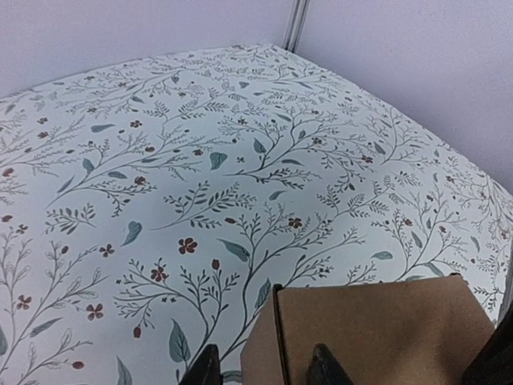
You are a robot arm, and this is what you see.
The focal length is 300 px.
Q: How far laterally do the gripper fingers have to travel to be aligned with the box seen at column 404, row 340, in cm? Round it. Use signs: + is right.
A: 6
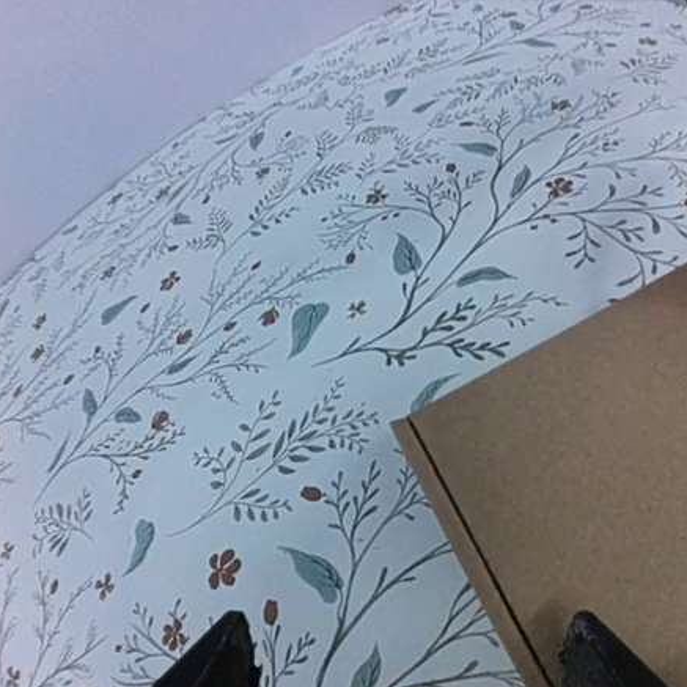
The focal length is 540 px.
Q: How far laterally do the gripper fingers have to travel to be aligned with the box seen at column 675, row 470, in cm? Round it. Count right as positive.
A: 6
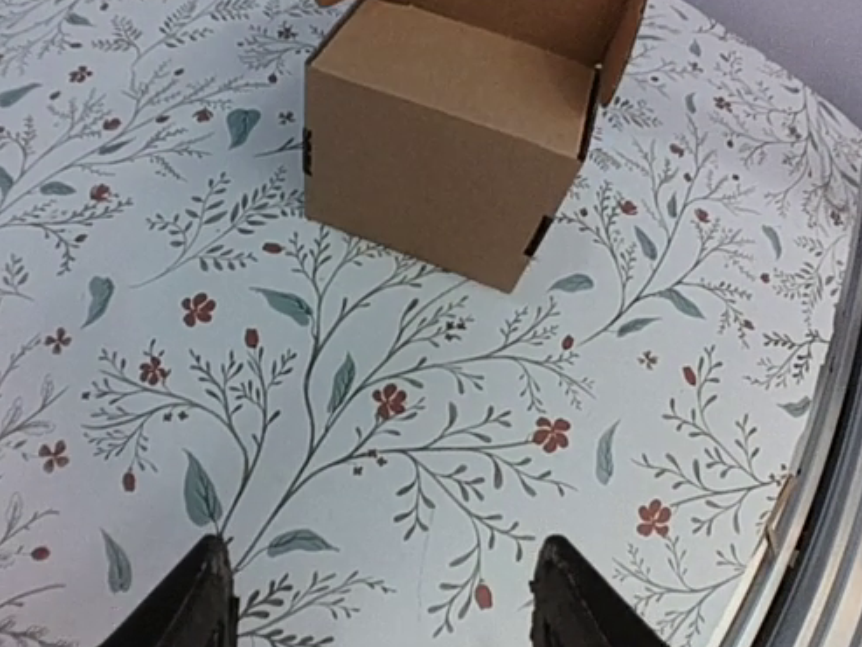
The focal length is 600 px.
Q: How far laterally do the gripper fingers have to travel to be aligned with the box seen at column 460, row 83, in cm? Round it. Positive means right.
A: 3
